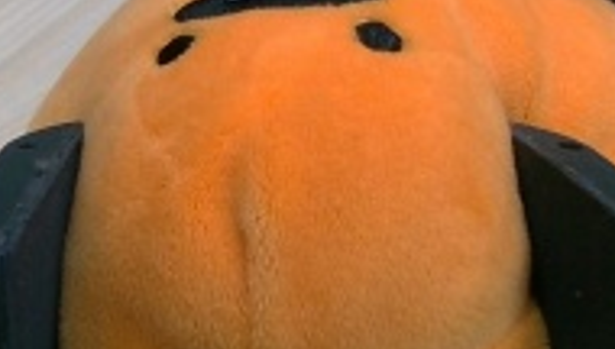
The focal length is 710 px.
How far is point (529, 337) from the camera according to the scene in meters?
0.085

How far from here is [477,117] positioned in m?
0.087

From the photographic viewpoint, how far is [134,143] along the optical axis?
0.083m

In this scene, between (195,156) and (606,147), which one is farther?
(606,147)

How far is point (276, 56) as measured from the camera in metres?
0.086

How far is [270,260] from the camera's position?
2.93 inches

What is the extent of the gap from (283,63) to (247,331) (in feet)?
0.105

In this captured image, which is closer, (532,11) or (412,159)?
(412,159)

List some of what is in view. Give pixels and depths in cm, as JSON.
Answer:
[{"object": "round orange plush toy", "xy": [351, 221], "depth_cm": 7.7}]

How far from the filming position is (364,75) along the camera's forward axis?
84mm

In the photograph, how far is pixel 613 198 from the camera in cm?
7.9

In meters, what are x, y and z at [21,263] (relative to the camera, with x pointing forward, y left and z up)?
(0.069, 0.029, -0.009)

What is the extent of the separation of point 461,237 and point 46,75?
18.6 centimetres

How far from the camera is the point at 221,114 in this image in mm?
80

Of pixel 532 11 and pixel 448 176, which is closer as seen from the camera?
pixel 448 176

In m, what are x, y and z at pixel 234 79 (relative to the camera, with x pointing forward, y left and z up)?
(0.083, 0.009, 0.011)
